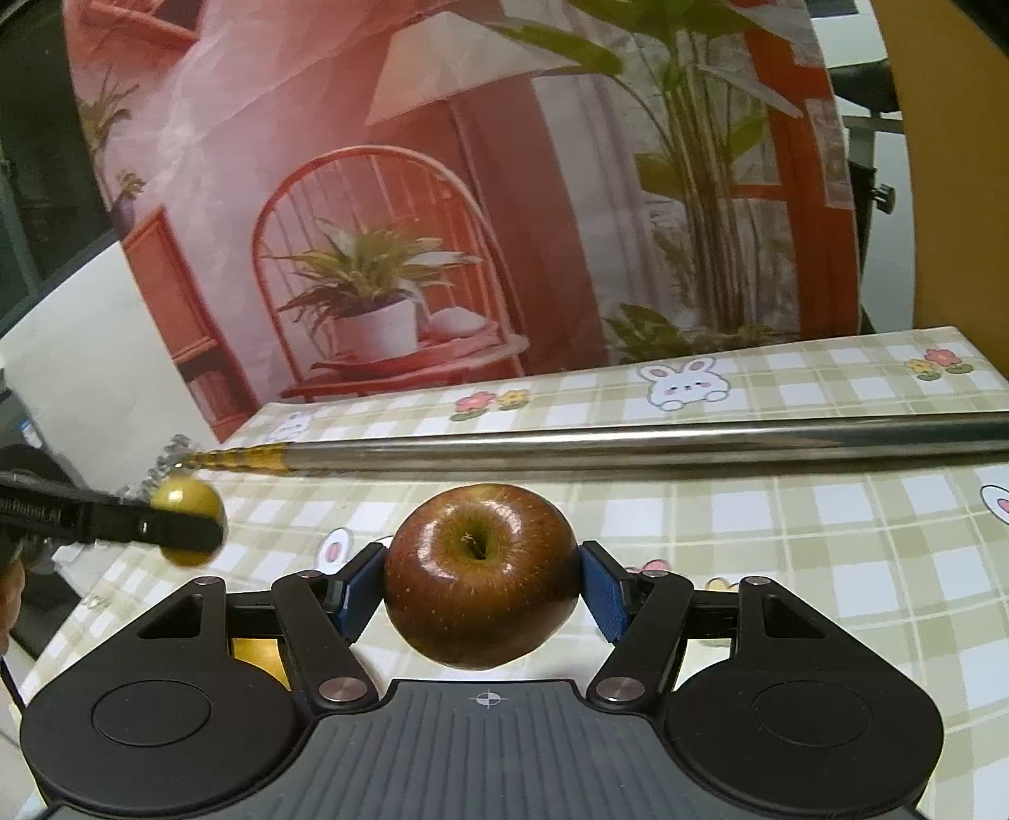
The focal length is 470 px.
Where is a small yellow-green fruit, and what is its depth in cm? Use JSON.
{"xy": [180, 494], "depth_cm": 18.8}
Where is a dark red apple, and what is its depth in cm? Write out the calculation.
Position in the image: (481, 565)
Opposite edges: (385, 582), (579, 570)
Size in pixels = sqrt((579 - 385)**2 + (582 - 570)**2) = 194 px
Real size ~ 5.4 cm
Depth = focal length * real size / size in pixels = 470 * 5.4 / 194 = 13.1 cm
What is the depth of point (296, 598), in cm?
8.6
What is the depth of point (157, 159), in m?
0.581
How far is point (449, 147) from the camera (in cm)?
52.4
